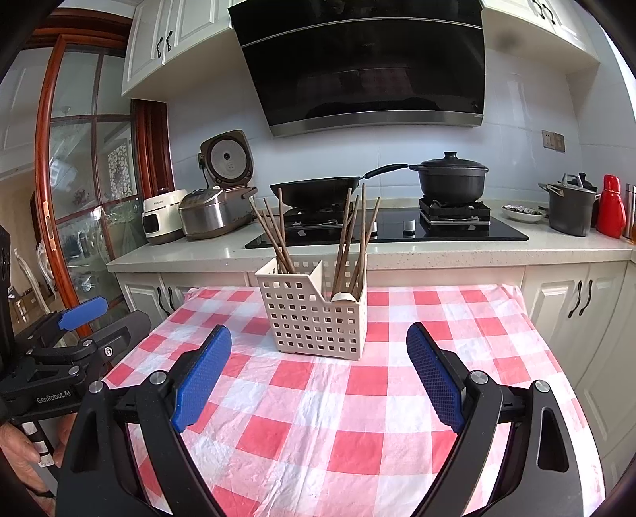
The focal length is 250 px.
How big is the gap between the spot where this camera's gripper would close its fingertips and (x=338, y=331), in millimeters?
221

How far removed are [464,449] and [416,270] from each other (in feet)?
1.668

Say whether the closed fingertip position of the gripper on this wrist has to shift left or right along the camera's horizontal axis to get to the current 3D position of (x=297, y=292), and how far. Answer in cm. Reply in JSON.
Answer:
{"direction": "left", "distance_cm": 3.0}

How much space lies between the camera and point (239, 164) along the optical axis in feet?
3.367

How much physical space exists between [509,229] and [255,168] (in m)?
1.092

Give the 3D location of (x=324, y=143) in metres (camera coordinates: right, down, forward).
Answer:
(0.023, -0.530, 0.999)

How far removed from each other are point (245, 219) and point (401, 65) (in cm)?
86.8

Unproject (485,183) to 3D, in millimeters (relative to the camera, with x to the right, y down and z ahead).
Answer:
(761, -364, 892)

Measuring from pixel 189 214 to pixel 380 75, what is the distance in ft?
2.896

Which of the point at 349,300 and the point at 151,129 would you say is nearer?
the point at 349,300

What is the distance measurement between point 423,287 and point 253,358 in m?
0.396

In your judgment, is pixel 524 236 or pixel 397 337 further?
pixel 524 236

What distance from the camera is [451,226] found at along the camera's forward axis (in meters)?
0.644

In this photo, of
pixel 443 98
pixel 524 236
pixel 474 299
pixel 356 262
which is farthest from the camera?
pixel 443 98

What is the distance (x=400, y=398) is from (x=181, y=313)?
532 millimetres

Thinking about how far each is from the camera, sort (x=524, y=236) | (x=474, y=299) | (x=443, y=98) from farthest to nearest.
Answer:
(x=443, y=98)
(x=524, y=236)
(x=474, y=299)

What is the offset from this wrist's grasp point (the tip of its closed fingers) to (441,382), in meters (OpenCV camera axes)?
(0.046, 0.009, -0.051)

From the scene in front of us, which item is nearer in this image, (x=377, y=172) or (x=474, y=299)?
(x=474, y=299)

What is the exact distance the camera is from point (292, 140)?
1023mm

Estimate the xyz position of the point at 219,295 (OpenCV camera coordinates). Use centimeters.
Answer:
(-27.0, 8.7, 62.4)

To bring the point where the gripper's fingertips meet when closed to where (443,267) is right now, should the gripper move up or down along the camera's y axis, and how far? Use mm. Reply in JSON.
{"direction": "up", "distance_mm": 28}

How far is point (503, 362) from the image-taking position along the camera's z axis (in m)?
0.275

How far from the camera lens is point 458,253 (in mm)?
471

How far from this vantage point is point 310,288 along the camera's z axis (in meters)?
0.321

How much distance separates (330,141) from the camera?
990 millimetres

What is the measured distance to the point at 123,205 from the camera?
117.2 centimetres

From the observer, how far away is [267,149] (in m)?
1.063
